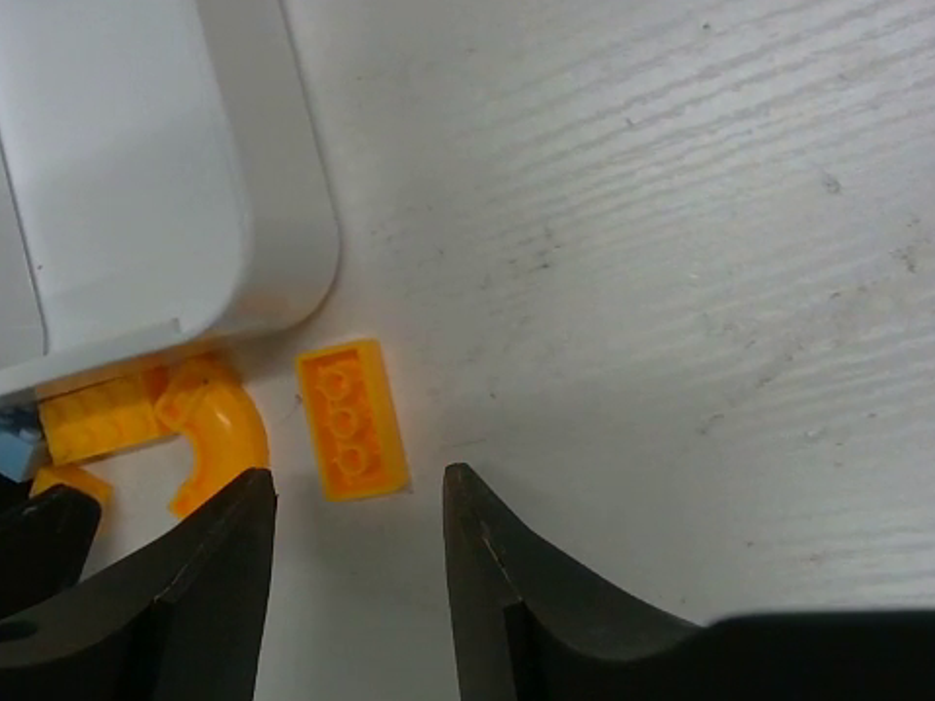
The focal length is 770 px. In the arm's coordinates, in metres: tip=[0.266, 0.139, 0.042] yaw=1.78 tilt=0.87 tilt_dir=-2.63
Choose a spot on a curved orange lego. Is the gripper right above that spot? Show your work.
Curved orange lego: at (205, 405)
Where the gripper would land: (379, 471)
Gap right in the picture ≈ -0.041 m
Gap up in the picture ≈ 0.013 m
Picture right, in the arm's axes = (cos(yaw), sin(yaw)) = (cos(1.78), sin(1.78)) = (-0.208, 0.978)
Picture up, in the arm's axes = (-sin(yaw), cos(yaw)) = (-0.978, -0.208)
Move = gap right · picture right + gap up · picture up = -0.041 · (-0.208, 0.978) + 0.013 · (-0.978, -0.208) = (-0.004, -0.043) m
Target = tip + move = (0.266, 0.139) + (-0.004, -0.043) = (0.262, 0.096) m
Length of the move = √((-0.004)² + (-0.043)²) = 0.043 m
Lined up (within 0.02 m)? 0.043 ≥ 0.02, so no
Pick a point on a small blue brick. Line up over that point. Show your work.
Small blue brick: at (10, 444)
Where the gripper would land: (379, 471)
Gap right in the picture ≈ -0.094 m
Gap up in the picture ≈ 0.002 m
Picture right, in the arm's axes = (cos(yaw), sin(yaw)) = (cos(1.78), sin(1.78)) = (-0.208, 0.978)
Picture up, in the arm's axes = (-sin(yaw), cos(yaw)) = (-0.978, -0.208)
Move = gap right · picture right + gap up · picture up = -0.094 · (-0.208, 0.978) + 0.002 · (-0.978, -0.208) = (0.018, -0.092) m
Target = tip + move = (0.266, 0.139) + (0.018, -0.092) = (0.284, 0.047) m
Length of the move = √(0.018² + (-0.092)²) = 0.094 m
Lined up before moving (within 0.02 m)? 0.094 ≥ 0.02, so no
